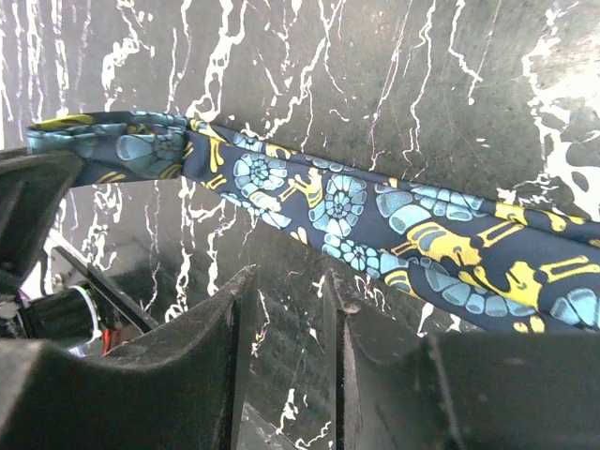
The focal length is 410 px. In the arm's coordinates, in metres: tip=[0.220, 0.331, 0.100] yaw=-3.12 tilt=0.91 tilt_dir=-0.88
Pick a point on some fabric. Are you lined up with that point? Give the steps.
Fabric: at (531, 271)
Spot straight below the gripper: (381, 240)
Gap right in the image ≈ 0.068 m
Gap up in the image ≈ -0.004 m
Image right, in the arm's axes = (cos(yaw), sin(yaw)) = (cos(-3.12), sin(-3.12)) = (-1.000, -0.022)
Image up, in the arm's axes = (-sin(yaw), cos(yaw)) = (0.022, -1.000)
Move = gap right · image right + gap up · image up = 0.068 · (-1.000, -0.022) + (-0.004) · (0.022, -1.000) = (-0.068, 0.003) m
Target = tip + move = (0.220, 0.331) + (-0.068, 0.003) = (0.152, 0.334) m
Length of the move = √((-0.068)² + 0.003²) = 0.068 m
Lined up (within 0.02 m)? 0.068 ≥ 0.02, so no
